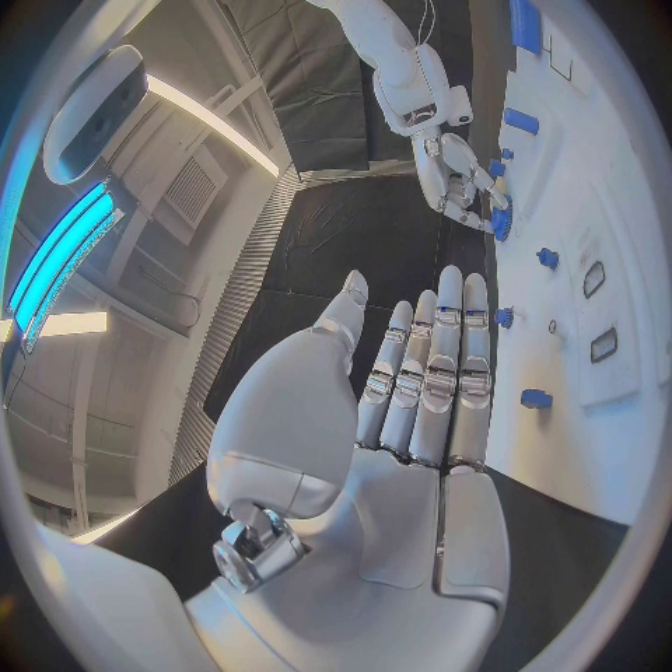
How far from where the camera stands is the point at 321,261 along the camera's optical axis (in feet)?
3.292

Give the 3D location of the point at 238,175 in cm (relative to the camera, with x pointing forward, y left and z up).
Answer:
(178.2, 122.0, 158.1)

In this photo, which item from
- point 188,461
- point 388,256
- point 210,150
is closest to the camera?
point 388,256

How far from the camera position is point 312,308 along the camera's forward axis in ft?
3.058

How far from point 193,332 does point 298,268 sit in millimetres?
1129

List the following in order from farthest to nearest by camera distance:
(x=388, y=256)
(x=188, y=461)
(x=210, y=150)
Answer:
(x=210, y=150), (x=188, y=461), (x=388, y=256)

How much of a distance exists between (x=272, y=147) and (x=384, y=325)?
2605mm

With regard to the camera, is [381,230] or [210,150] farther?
[210,150]

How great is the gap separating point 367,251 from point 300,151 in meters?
0.864

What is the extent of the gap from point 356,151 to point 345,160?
0.319 feet

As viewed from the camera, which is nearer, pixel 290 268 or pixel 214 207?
pixel 290 268

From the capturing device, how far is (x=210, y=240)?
5.150ft

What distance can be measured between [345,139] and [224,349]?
1392 millimetres

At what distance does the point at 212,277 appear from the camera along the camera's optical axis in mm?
1512

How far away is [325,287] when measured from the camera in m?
0.937

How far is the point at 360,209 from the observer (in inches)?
39.23

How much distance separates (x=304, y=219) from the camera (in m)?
1.182

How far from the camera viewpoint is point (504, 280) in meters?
0.216

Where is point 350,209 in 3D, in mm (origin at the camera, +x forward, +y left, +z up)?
(1028, -67, 618)

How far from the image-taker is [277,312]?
102.5 cm

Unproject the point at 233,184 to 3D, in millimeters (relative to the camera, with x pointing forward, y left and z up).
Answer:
(1734, 1245, 1451)

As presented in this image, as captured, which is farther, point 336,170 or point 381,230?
point 336,170

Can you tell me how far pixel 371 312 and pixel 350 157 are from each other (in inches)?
36.02
